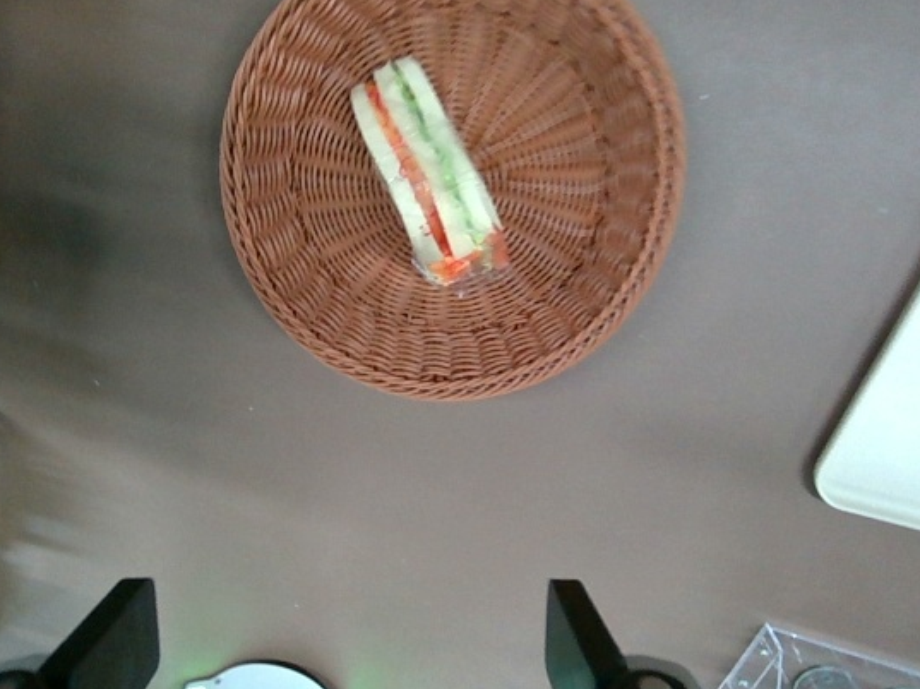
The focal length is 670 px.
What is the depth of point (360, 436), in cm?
56.2
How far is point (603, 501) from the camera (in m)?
0.563
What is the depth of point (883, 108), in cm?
42.8
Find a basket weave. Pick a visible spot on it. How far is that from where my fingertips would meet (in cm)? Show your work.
Where the fingertips would meet: at (358, 588), depth: about 16.3 cm
Basket weave: at (545, 67), depth: about 42.7 cm
Ahead = object depth - fingertip depth = 42.7 - 16.3 = 26.4 cm
Right of the fingertips: about 10.1 cm
Down from the fingertips: about -25.1 cm
Straight-line distance = sqrt(ahead^2 + right^2 + down^2) = sqrt(26.4^2 + 10.1^2 + (-25.1)^2) = 37.8 cm
